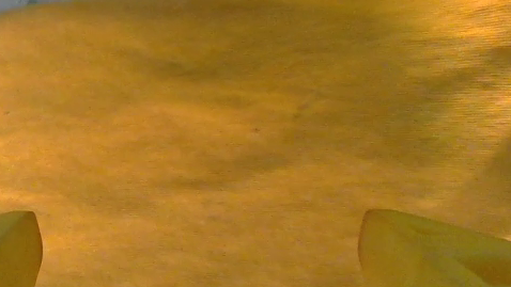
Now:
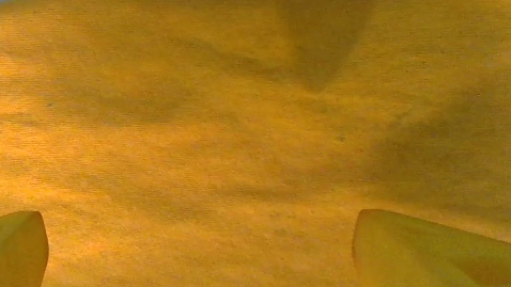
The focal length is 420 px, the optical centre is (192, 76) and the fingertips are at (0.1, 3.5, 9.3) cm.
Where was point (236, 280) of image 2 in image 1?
[176, 266]
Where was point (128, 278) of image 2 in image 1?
[80, 273]
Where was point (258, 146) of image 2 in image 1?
[187, 141]
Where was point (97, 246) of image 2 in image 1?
[52, 244]
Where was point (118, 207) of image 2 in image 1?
[69, 205]
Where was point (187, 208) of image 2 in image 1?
[130, 202]
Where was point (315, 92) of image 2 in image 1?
[231, 90]
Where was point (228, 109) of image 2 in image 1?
[159, 109]
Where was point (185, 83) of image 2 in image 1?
[122, 87]
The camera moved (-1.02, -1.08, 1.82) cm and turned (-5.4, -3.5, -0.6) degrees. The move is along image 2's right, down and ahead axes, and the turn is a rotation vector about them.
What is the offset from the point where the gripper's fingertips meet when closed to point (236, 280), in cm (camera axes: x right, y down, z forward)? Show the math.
Same point in image 1: (176, 266)
Lens distortion: small
Corrected for the turn = (176, 266) rotated by (5.4, 3.5, 0.6) degrees = (200, 220)
Parallax in y = 220 - 280 = -60 px
Pixels from centre = 220 - 76 = 144 px
Depth = (focal length * move down - pixels from centre * move ahead) / parallax = (420 * (-1.08) - 144 * 1.82) / (-60) = (-453.6 - 262.08) / (-60) = -715.68 / (-60) = 11.9 cm
Right of the camera = (x - centre x) * depth / focal length = (236 - 192) * 11.9 / 420 = 1.2 cm
Down from the camera = (y - centre y) * depth / focal length = (280 - 76) * 11.9 / 420 = 5.8 cm
Offset = (right, down, depth) - fingertips = (1.2, 5.8, 11.9) - (0.1, 3.5, 9.3) = (1.1, 2.3, 2.6) cm
Would closing now pinch that exact spot? no
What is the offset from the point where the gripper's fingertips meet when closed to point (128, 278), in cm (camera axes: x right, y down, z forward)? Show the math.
Same point in image 1: (80, 273)
Lens distortion: small
Corrected for the turn = (80, 273) rotated by (5.4, 3.5, 0.6) degrees = (109, 223)
Parallax in y = 223 - 278 = -55 px
Pixels from centre = 223 - 76 = 147 px
Depth = (focal length * move down - pixels from centre * move ahead) / parallax = (420 * (-1.08) - 147 * 1.82) / (-55) = (-453.6 - 267.54) / (-55) = -721.14 / (-55) = 13.1 cm
Right of the camera = (x - centre x) * depth / focal length = (128 - 192) * 13.1 / 420 = -2.0 cm
Down from the camera = (y - centre y) * depth / focal length = (278 - 76) * 13.1 / 420 = 6.3 cm
Offset = (right, down, depth) - fingertips = (-2.0, 6.3, 13.1) - (0.1, 3.5, 9.3) = (-2.1, 2.8, 3.8) cm
Would closing now pinch that exact spot? no
